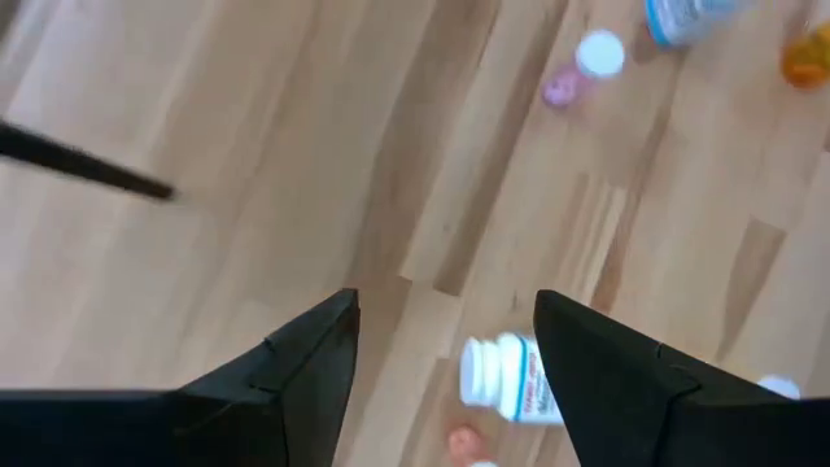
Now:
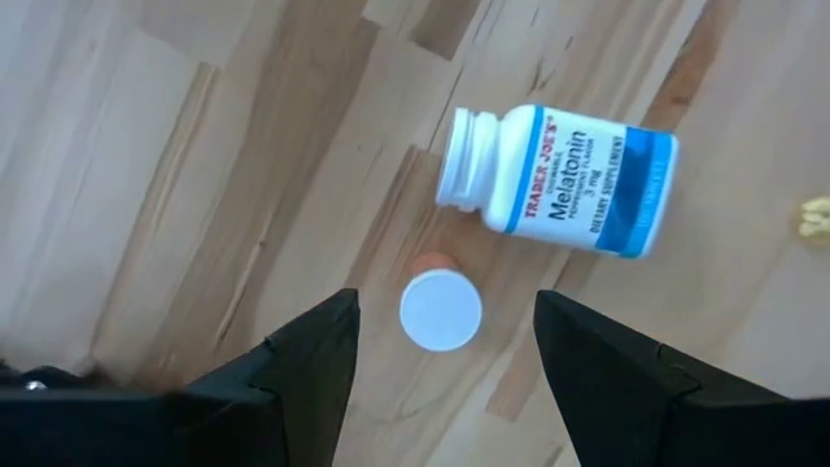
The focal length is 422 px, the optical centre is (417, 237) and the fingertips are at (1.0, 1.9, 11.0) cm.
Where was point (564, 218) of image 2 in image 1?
[547, 411]
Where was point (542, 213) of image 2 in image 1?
[534, 409]
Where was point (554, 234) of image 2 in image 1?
[543, 420]
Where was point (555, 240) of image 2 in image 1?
[543, 423]
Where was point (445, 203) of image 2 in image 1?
[471, 402]
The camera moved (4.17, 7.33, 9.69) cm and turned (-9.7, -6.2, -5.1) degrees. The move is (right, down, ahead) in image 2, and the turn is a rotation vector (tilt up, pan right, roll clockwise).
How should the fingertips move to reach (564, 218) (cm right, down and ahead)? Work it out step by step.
Same point in image 1: (547, 411)
Lens distortion: small
Without the rotation = (547, 411) rotated by (9.7, 6.2, 5.1) degrees = (577, 349)
Shift in y = 349 - 218 = 131 px
Pixels from centre = 349 - 237 = 112 px
Depth = (focal length * move down - pixels from centre * move ahead) / shift = (422 * 7.33 - 112 * 9.69) / 131 = (3093.26 - 1085.28) / 131 = 2007.98 / 131 = 15.3 cm
Right of the camera = (x - centre x) * depth / focal length = (564 - 417) * 15.3 / 422 = 5.3 cm
Down from the camera = (y - centre y) * depth / focal length = (218 - 237) * 15.3 / 422 = -0.7 cm
Offset = (right, down, depth) - fingertips = (5.3, -0.7, 15.3) - (1.0, 1.9, 11.0) = (4.3, -2.6, 4.3) cm
Is that point where the fingertips would close? no
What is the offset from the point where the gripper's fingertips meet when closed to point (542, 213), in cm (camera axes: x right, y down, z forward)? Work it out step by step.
Same point in image 1: (534, 409)
Lens distortion: small
Without the rotation = (534, 409) rotated by (9.7, 6.2, 5.1) degrees = (564, 346)
Shift in y = 346 - 213 = 133 px
Pixels from centre = 346 - 237 = 109 px
Depth = (focal length * move down - pixels from centre * move ahead) / shift = (422 * 7.33 - 109 * 9.69) / 133 = (3093.26 - 1056.21) / 133 = 2037.05 / 133 = 15.3 cm
Right of the camera = (x - centre x) * depth / focal length = (542 - 417) * 15.3 / 422 = 4.5 cm
Down from the camera = (y - centre y) * depth / focal length = (213 - 237) * 15.3 / 422 = -0.9 cm
Offset = (right, down, depth) - fingertips = (4.5, -0.9, 15.3) - (1.0, 1.9, 11.0) = (3.5, -2.8, 4.3) cm
Is that point where the fingertips would close? no
